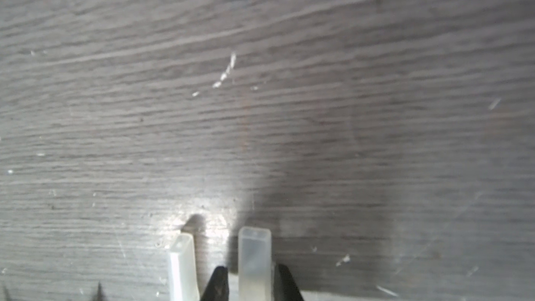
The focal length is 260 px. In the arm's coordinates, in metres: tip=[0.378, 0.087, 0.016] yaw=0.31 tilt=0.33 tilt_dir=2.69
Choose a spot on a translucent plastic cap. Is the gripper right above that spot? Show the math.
Translucent plastic cap: at (254, 248)
Going straight down, the gripper lands at: (258, 276)
Error right in the image ≈ -0.002 m
Error up in the image ≈ 0.010 m
Image right, in the arm's axes = (cos(yaw), sin(yaw)) = (cos(0.31), sin(0.31)) = (0.952, 0.305)
Image up, in the arm's axes = (-sin(yaw), cos(yaw)) = (-0.305, 0.952)
Move = error right × image right + error up × image up = -0.002 × (0.952, 0.305) + 0.010 × (-0.305, 0.952) = (-0.005, 0.009) m
New position = tip + move = (0.378, 0.087) + (-0.005, 0.009) = (0.373, 0.096) m
Length of the move = √((-0.005)² + 0.009²) = 0.010 m
Lined up (within 0.02 m)? 0.010 < 0.02, so yes
